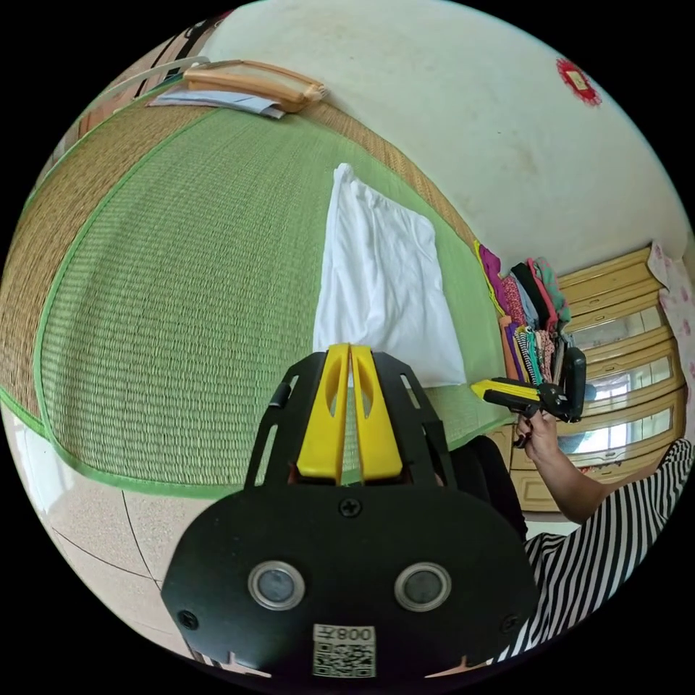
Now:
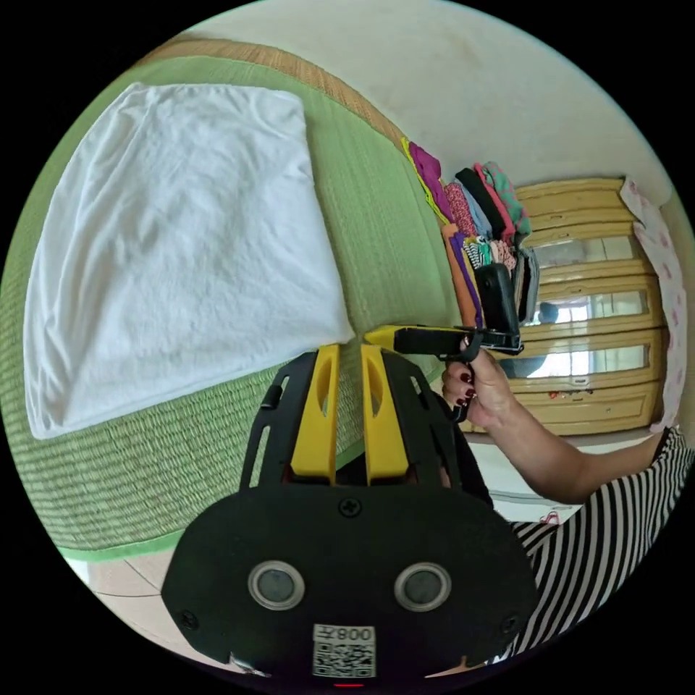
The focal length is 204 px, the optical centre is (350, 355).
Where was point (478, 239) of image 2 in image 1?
[526, 328]
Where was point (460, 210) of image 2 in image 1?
[513, 301]
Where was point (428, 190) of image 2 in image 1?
[491, 286]
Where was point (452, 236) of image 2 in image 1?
[506, 326]
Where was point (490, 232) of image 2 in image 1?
[537, 320]
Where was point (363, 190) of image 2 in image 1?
[458, 297]
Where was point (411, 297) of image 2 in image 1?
[480, 370]
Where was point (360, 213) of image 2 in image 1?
[458, 313]
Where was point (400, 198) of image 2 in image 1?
[475, 299]
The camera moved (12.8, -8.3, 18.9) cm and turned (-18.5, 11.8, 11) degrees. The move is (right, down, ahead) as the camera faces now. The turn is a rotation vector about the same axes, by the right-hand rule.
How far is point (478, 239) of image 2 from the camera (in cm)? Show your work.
Same point in image 1: (526, 328)
Lens distortion: too large to triangulate
Depth ≈ 62.4 cm
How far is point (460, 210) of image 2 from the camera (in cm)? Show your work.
Same point in image 1: (513, 301)
Lens distortion: too large to triangulate
Depth ≈ 84.6 cm
